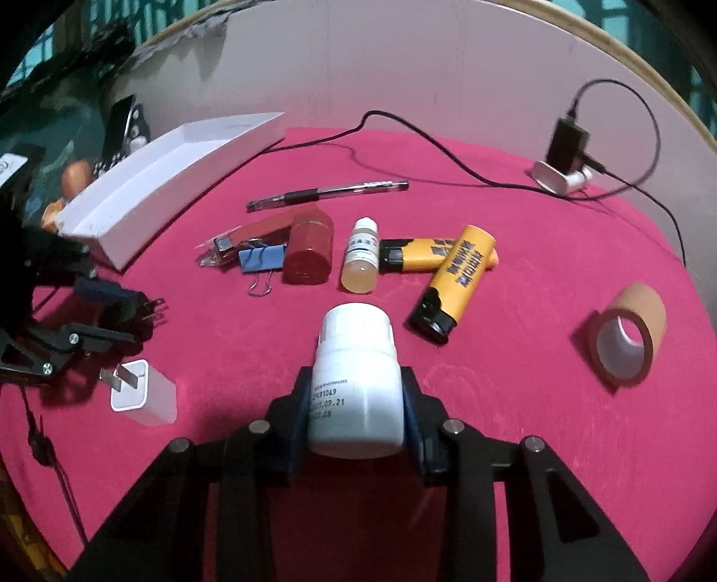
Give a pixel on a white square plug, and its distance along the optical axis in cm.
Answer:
[142, 393], 9.5 cm

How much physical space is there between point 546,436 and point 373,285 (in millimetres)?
128

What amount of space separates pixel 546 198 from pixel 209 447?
1.180 ft

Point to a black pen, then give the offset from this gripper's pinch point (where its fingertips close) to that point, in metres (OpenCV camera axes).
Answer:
(326, 194), offset (-0.026, -0.131, 0.098)

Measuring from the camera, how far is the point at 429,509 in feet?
0.293

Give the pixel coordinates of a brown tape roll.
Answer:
(628, 340)

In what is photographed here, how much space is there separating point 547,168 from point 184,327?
401 millimetres

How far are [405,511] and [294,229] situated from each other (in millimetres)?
161

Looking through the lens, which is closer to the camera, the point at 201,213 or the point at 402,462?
the point at 402,462

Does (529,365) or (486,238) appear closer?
(529,365)

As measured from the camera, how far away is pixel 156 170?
1.040 feet

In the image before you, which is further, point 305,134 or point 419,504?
point 305,134

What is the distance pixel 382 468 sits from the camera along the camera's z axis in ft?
0.336

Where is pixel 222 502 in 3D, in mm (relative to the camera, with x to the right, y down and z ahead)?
(-31, 47, 47)

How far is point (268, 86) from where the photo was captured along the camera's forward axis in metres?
0.335

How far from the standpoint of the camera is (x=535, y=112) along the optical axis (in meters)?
0.267

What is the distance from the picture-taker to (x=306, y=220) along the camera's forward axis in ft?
0.538

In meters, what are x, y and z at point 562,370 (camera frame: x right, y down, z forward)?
(0.120, 0.040, 0.124)

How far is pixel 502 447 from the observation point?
70 millimetres

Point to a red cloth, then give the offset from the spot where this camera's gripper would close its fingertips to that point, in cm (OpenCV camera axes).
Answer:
[537,425], offset (9.1, 2.6, -2.2)

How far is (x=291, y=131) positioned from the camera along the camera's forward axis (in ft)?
1.231
